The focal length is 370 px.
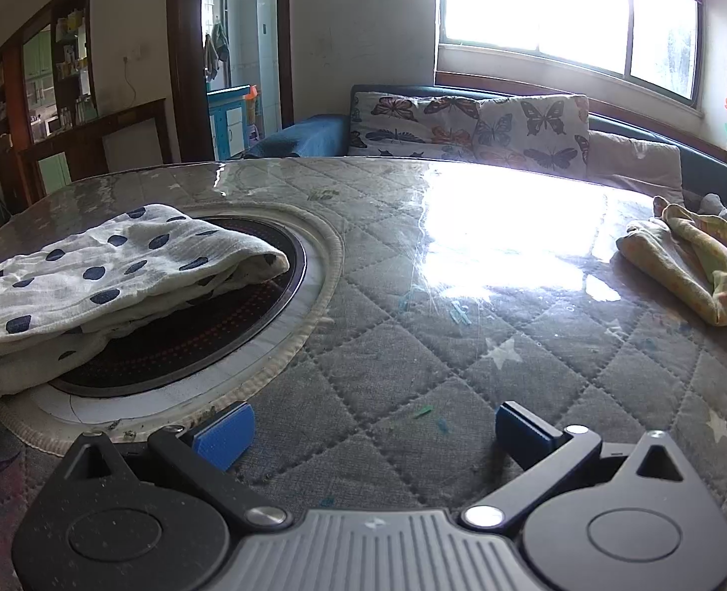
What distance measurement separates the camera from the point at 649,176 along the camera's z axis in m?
1.32

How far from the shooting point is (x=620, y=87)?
1.76 metres

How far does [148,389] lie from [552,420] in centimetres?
20.3

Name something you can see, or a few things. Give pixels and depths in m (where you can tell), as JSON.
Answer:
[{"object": "crumpled yellow cloth", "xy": [700, 267]}, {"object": "table", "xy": [200, 332], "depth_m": 0.207}]

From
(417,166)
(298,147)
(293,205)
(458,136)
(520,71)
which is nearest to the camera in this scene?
(293,205)

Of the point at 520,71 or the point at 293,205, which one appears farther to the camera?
the point at 520,71

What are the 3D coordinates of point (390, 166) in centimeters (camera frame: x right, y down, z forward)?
(3.6, -17.6, 48.3)

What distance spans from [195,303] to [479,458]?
0.628ft

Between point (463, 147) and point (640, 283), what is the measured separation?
1.47 meters

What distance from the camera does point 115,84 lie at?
1940 millimetres

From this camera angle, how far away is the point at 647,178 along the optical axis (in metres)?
1.32

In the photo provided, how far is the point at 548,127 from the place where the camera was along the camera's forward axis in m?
1.44

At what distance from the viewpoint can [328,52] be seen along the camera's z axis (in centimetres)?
169.6

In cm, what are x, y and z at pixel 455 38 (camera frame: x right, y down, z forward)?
(59.7, -174.2, 200.2)

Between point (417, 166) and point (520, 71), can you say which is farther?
point (520, 71)

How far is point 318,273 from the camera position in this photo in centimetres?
25.9

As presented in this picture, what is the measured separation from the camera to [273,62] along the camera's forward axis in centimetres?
358.0

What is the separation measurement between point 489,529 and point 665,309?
273mm
